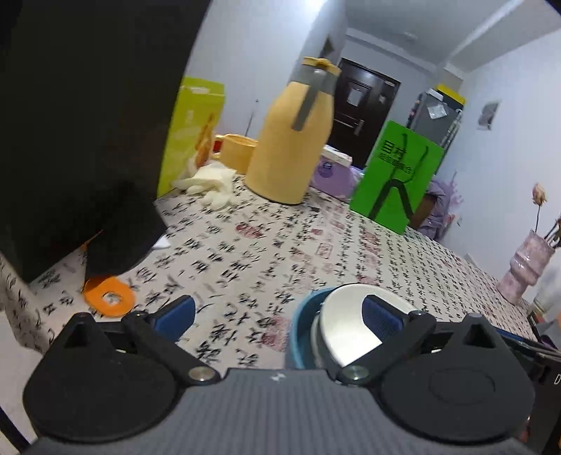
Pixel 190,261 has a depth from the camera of 309 mm.
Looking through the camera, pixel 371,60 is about 3837 mm away.
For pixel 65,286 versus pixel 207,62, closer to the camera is pixel 65,286.
